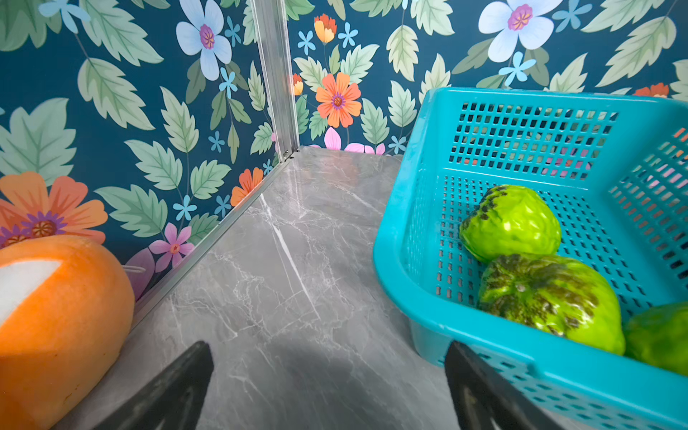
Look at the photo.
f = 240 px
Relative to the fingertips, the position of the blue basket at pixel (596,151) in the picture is higher.
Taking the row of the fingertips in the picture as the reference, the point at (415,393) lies below it.
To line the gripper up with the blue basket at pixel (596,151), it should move 333mm to the right and 20mm up.
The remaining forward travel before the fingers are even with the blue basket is 242mm.
